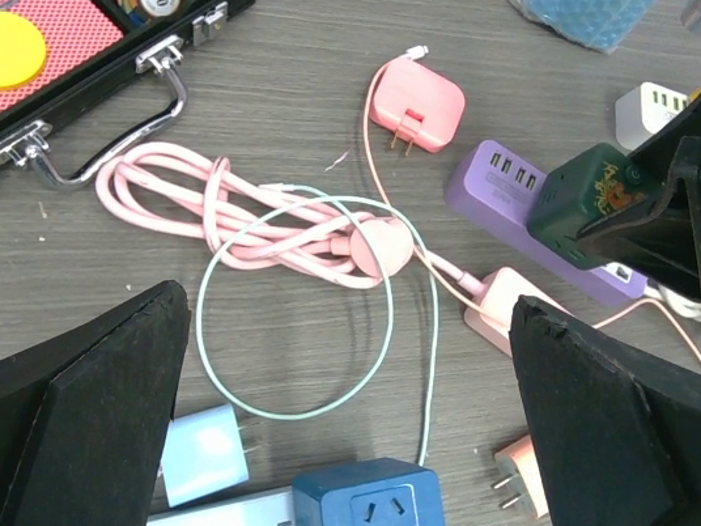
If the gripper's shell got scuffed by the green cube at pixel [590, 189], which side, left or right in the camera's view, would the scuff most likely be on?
Right.

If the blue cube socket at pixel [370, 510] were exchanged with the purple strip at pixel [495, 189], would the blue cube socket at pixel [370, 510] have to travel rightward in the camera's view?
Yes.

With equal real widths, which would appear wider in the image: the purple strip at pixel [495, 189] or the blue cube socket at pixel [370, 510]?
The blue cube socket.

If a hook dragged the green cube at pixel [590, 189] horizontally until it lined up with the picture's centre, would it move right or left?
Left.

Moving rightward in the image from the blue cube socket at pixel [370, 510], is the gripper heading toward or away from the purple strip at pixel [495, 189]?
Toward.

